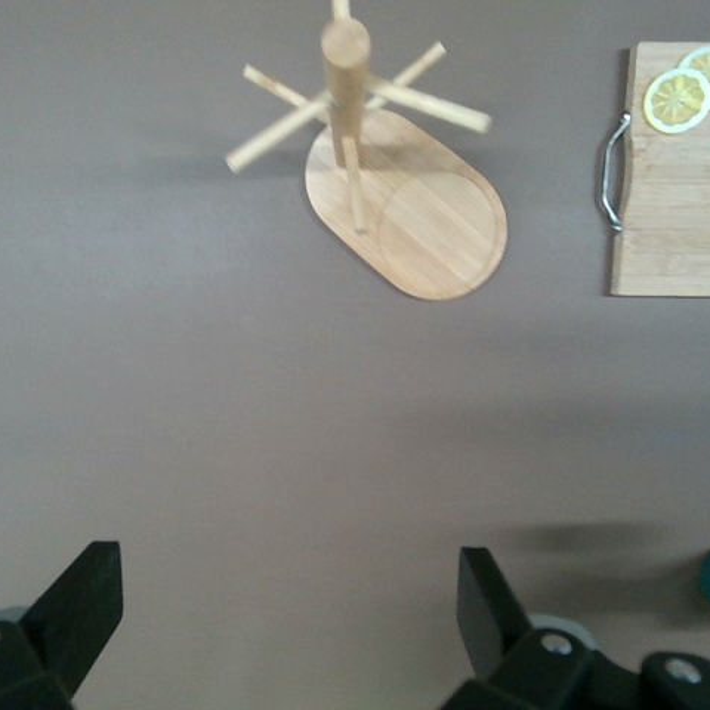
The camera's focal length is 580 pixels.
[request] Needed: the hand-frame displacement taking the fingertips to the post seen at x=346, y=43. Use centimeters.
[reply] right: 2.0, then up: 21.2, then forward: 14.4
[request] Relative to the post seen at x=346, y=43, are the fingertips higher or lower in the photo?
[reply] lower
